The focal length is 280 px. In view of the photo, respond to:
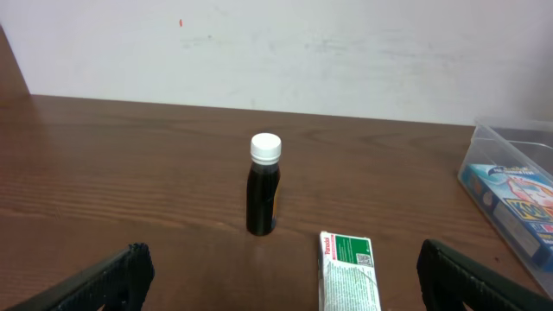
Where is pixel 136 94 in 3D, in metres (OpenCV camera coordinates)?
(-0.315, -0.136, 0.619)

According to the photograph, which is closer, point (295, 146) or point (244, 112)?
point (295, 146)

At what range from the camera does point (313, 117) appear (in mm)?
609

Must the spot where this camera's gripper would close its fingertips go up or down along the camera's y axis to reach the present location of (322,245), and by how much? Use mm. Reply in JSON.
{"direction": "down", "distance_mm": 53}

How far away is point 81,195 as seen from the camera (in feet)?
1.178

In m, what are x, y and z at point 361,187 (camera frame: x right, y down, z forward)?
(0.120, 0.046, 0.407)

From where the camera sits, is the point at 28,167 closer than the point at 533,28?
Yes

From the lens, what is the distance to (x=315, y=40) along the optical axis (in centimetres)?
54.0

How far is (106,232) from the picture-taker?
309 millimetres

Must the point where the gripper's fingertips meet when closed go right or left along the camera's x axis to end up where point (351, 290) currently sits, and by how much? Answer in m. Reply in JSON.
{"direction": "right", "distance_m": 0.061}

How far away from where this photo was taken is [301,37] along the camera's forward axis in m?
0.539

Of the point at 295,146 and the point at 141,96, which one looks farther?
the point at 141,96

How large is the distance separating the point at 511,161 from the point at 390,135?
239mm

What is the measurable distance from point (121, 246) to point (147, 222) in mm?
39

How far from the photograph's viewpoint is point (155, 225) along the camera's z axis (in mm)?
322

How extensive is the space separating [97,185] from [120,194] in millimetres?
43

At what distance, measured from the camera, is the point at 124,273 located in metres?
0.080

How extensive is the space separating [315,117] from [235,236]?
36.5 cm

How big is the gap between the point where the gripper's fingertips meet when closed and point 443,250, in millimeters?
52

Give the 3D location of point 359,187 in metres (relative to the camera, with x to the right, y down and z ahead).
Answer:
(0.118, 0.045, 0.409)

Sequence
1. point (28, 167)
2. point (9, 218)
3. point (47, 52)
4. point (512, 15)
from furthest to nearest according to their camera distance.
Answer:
point (47, 52) → point (512, 15) → point (28, 167) → point (9, 218)

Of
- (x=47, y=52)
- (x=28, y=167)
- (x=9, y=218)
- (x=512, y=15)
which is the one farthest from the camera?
(x=47, y=52)

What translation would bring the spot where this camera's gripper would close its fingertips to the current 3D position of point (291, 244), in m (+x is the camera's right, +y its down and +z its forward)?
(0.015, 0.064, 0.215)

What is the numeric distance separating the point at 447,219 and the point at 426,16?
37.4 centimetres

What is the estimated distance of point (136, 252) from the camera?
0.087 m

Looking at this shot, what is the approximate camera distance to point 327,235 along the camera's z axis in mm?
284

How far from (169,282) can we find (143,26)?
0.492m
